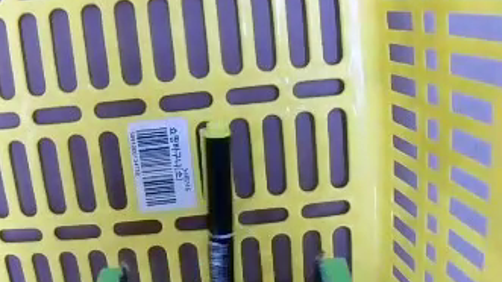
I need the width of the white barcode sticker.
-> 2.5 cm
How far does the thin black pen lie from the point of view of this shot?
[A] 2.6 cm [B] 5.3 cm [C] 10.9 cm [D] 22.2 cm
-> [D]
Please tell me the depth of the white barcode sticker as seen from the camera.
[A] 22.9 cm [B] 42.7 cm
-> [A]
Estimate the physical length of the white barcode sticker from the picture.
[A] 3.9 cm [B] 7.9 cm [C] 1.9 cm
-> [A]
